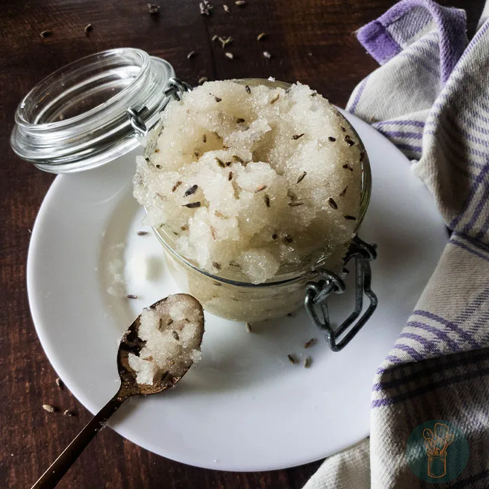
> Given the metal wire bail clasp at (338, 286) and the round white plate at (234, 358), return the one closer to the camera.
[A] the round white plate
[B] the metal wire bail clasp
B
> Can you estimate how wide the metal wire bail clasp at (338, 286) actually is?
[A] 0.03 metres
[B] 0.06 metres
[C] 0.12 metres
A
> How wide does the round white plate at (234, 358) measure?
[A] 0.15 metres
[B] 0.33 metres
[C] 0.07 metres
A
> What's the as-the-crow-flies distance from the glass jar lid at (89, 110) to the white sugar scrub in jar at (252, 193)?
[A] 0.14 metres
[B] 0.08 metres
A
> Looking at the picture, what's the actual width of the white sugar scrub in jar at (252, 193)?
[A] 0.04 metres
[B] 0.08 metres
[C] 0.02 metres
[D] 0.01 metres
B
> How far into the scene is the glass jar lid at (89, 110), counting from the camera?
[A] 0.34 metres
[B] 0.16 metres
A
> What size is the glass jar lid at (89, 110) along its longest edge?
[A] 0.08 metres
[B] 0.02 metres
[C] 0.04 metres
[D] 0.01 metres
A
